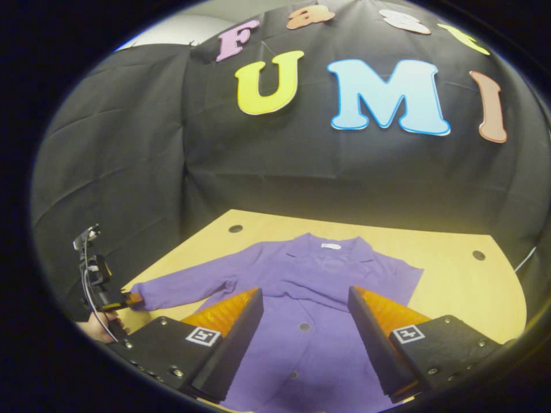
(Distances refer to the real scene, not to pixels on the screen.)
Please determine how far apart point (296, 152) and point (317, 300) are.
Around 50.1 centimeters.
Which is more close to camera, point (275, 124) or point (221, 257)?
Point (221, 257).
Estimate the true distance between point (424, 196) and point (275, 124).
Around 56.0 centimeters.
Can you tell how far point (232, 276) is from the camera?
Around 41.2 centimeters.
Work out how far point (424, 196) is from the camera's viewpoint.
Around 41.1 centimeters.
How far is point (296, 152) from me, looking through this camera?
Around 59.3 centimeters.
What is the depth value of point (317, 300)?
Around 31.1 centimeters.
